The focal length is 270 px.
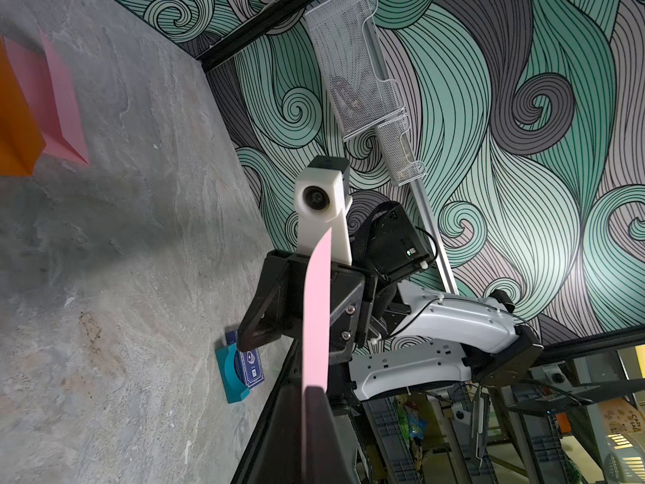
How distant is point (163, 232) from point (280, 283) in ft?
0.831

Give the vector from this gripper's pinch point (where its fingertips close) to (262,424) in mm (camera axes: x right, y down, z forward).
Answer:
(-95, 236, 351)

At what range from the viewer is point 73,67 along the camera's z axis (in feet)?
1.074

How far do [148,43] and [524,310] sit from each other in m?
1.062

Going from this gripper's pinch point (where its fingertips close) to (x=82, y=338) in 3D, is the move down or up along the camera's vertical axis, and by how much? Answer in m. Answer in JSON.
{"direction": "down", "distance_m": 0.033}

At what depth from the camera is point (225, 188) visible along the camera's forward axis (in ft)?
1.967

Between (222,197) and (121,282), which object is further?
(222,197)

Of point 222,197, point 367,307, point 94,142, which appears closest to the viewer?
point 367,307

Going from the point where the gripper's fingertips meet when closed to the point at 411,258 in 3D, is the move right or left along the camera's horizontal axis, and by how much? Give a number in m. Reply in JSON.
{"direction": "right", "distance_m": 0.100}

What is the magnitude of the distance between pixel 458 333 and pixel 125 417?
1.376ft

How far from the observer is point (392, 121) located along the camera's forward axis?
2.098 feet

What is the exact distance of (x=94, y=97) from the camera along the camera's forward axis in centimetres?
34.3

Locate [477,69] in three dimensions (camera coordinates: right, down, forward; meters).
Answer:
(0.364, -0.382, 0.679)

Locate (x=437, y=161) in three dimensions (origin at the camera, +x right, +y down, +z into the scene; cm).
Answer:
(29.3, -19.4, 72.9)

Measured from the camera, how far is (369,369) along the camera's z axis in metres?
0.501

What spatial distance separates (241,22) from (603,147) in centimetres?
91.2

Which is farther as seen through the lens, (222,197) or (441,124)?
(441,124)

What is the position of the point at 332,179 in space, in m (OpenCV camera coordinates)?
(0.007, -0.044, 0.207)

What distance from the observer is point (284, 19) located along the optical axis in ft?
2.294

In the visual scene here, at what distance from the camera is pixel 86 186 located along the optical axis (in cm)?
29.2

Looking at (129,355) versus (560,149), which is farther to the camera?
(560,149)

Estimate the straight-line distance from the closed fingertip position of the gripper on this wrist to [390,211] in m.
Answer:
0.240

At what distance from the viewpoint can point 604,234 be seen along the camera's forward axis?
0.714 metres

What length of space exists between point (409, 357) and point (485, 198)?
46.1 cm

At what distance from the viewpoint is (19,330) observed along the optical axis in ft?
0.651

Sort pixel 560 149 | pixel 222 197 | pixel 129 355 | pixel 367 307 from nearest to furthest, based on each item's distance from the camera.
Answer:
pixel 367 307, pixel 129 355, pixel 222 197, pixel 560 149

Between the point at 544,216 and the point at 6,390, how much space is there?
96.8 centimetres
